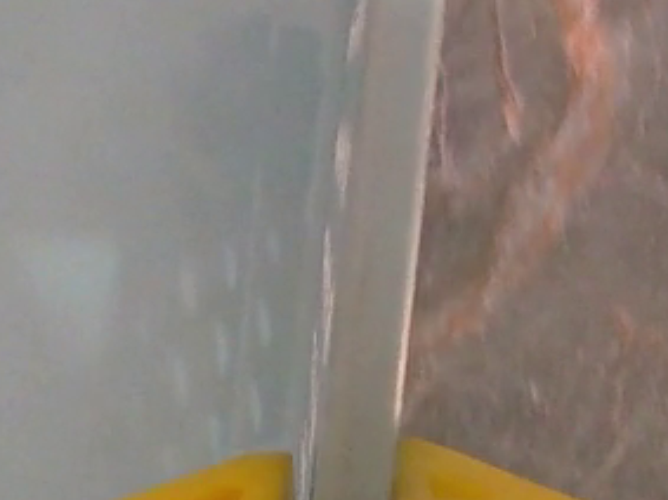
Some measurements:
the spot at pixel [1, 352] depth from viewpoint (mm): 163
depth to the spot at pixel [482, 458] (mm): 163
camera-to-spot at pixel [466, 27] distance (mm): 151
the spot at pixel [466, 147] camera depth (mm): 154
the spot at pixel [640, 303] z distance from camera (mm): 158
the spot at pixel [100, 48] range from camera (mm): 153
the spot at pixel [416, 371] depth value (mm): 160
